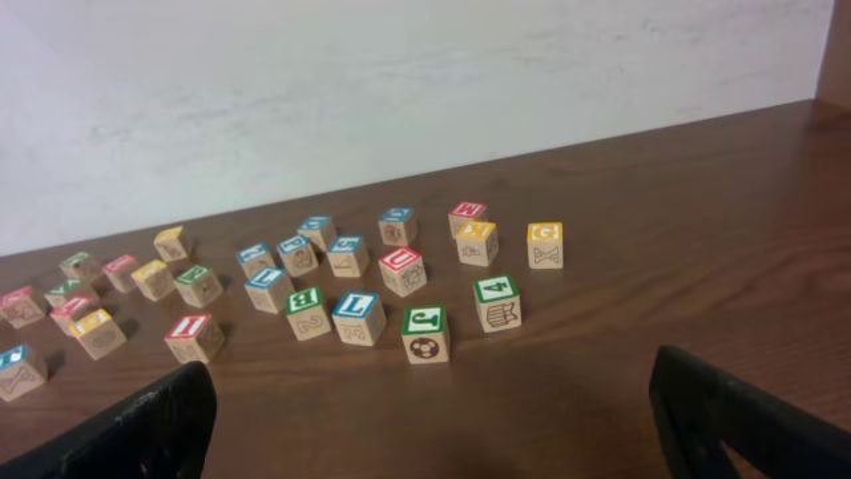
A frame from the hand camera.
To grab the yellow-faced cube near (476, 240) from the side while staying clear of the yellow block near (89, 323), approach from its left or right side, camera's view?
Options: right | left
right

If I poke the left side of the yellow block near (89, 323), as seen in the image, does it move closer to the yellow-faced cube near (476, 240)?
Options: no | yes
yes

